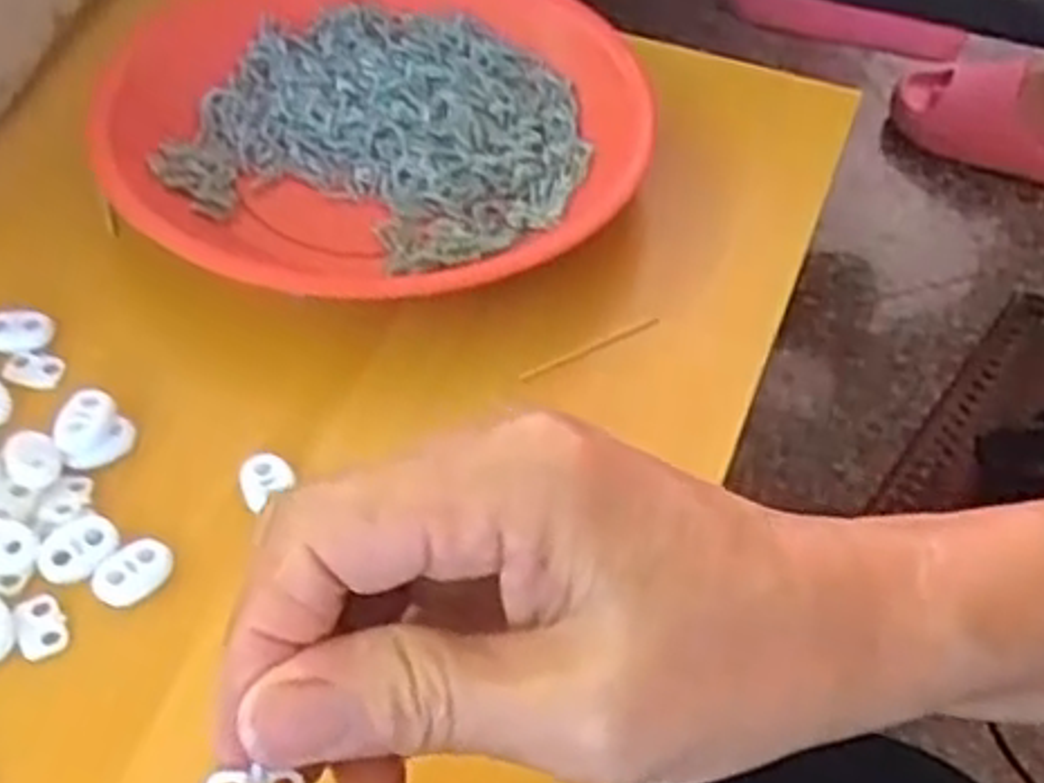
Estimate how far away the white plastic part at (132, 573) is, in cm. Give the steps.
Edge pixels: (97, 599), (169, 547)
True size ≈ 2.5 cm
Size in the image = √((169 − 97)² + (599 − 547)²) = 89 px
Focal length ≈ 1280 px
Distance from the camera = focal length × true size / size in the image = 1280 × 2.5 / 89 = 36.0 cm
